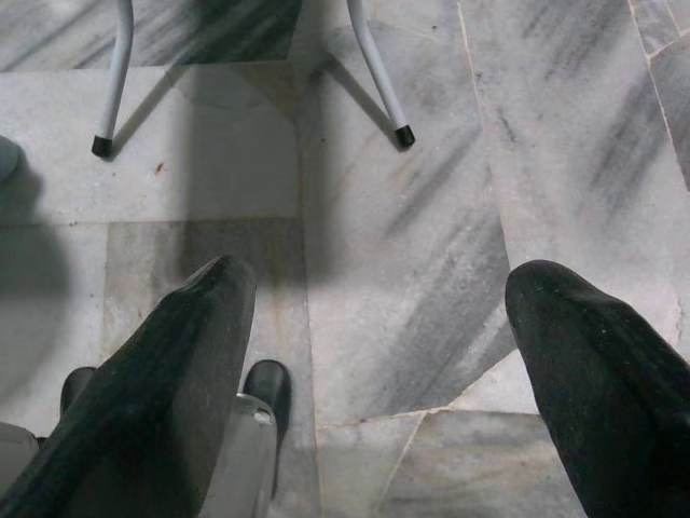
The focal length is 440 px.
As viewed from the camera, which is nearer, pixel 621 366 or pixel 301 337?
pixel 621 366

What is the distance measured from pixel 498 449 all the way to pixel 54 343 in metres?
0.671

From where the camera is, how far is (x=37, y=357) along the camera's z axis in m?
0.643

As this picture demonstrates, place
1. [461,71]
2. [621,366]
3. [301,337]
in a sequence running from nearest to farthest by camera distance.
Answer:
[621,366], [301,337], [461,71]

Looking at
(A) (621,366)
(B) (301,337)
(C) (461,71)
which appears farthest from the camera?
(C) (461,71)

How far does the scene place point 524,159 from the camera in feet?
2.356

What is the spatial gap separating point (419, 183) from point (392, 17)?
325mm

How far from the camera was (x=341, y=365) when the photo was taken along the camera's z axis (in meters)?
0.637

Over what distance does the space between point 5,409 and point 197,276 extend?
0.742m

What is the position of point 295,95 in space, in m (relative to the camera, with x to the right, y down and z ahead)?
(-0.083, -0.273, 0.742)

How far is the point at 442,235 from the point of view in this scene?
0.684m

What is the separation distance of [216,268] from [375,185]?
63.0cm

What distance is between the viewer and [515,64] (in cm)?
76.2

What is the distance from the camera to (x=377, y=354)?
64.1cm

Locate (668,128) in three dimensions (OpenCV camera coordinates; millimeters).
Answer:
(558, -217, 739)

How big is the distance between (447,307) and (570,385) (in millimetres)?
598

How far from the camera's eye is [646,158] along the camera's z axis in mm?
725

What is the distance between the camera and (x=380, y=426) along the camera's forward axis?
2.031 ft

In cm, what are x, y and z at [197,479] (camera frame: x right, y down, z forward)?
(-2.3, 3.6, 6.9)

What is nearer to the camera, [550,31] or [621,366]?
[621,366]

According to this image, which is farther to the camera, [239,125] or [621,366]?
[239,125]

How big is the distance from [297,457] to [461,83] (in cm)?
65.7

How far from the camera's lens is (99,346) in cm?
64.6
